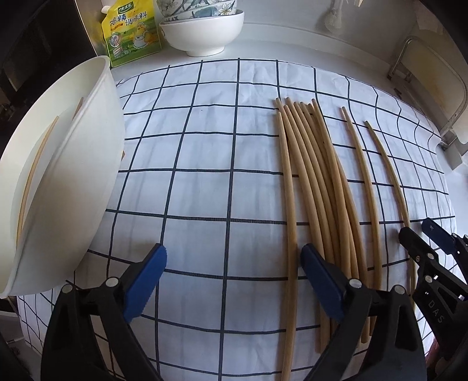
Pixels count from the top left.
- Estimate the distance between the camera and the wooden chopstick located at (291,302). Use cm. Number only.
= 10.0
